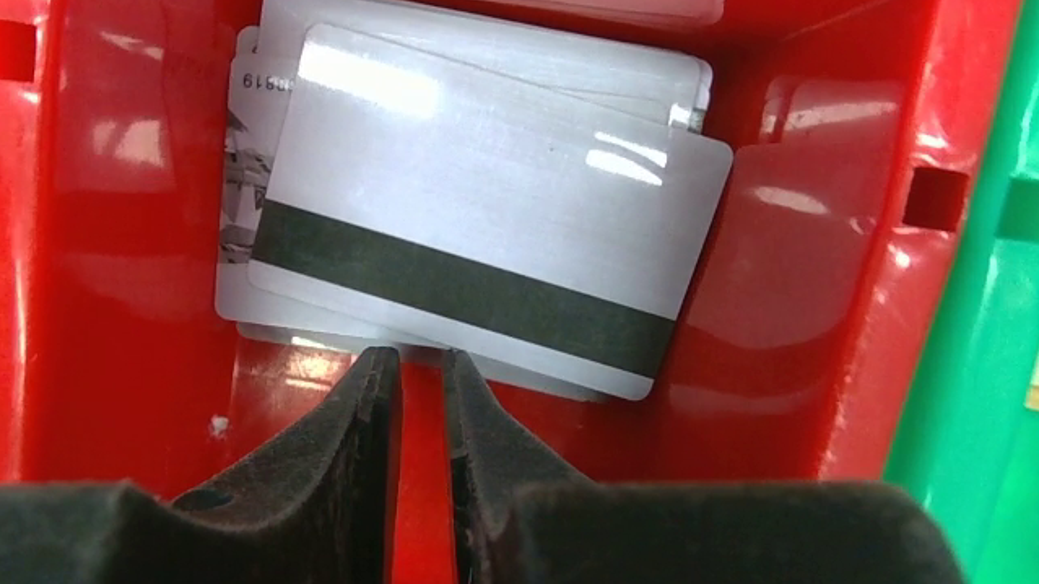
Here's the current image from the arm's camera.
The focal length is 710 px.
Okay, and how long is the white VIP credit card at (485, 218)?
A: 1.8 cm
B: 18.5 cm
C: 8.5 cm
D: 3.9 cm
C
Looking at the white VIP credit card at (485, 218), how wide is it?
A: 9.2 cm
B: 5.4 cm
C: 15.5 cm
B
Estimate the camera's range to the white VIP credit card at (485, 218).
A: 28.7 cm
B: 6.7 cm
C: 13.9 cm
C
